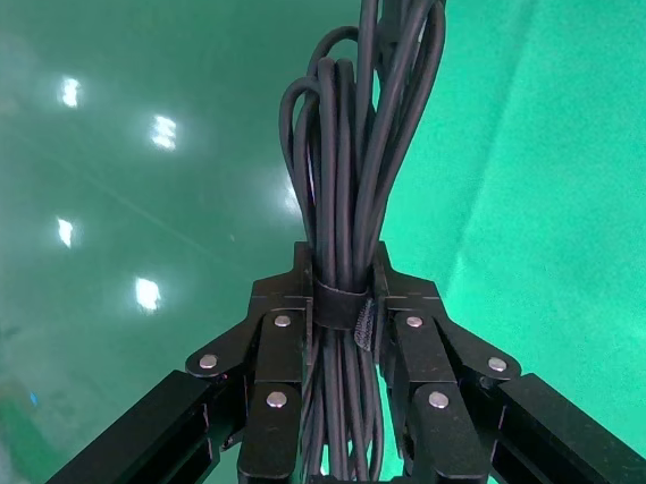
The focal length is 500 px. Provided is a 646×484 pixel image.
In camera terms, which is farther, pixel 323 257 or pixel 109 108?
pixel 109 108

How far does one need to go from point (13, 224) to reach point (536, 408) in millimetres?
929

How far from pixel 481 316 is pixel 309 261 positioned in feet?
0.819

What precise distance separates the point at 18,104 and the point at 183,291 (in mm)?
413

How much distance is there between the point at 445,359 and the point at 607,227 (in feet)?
0.821

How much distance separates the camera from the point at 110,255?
25.98 inches

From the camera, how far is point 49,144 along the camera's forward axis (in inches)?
27.22

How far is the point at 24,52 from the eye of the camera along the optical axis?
0.678m

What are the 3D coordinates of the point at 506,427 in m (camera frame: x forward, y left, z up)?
(0.101, -0.038, -0.038)

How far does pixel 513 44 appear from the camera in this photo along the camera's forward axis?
0.314m

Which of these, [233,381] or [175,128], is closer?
[233,381]

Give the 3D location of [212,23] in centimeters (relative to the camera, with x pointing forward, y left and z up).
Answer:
(46.0, 10.3, 20.4)

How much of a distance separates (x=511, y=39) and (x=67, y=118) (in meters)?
0.566

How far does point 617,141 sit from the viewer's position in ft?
0.963

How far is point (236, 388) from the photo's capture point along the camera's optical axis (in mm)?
110

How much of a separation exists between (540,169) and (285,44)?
0.230m

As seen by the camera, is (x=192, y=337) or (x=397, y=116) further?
(x=192, y=337)

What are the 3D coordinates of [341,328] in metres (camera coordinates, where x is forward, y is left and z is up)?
(0.150, -0.005, -0.026)

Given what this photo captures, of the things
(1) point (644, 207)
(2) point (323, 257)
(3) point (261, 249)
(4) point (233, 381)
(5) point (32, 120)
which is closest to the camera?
(4) point (233, 381)

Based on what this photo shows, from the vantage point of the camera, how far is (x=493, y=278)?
35.6 cm

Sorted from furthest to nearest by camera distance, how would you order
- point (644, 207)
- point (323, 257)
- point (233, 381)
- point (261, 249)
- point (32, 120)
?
point (32, 120), point (261, 249), point (644, 207), point (323, 257), point (233, 381)

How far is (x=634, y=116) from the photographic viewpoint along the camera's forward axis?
286 millimetres

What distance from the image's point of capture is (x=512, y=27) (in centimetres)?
31.2
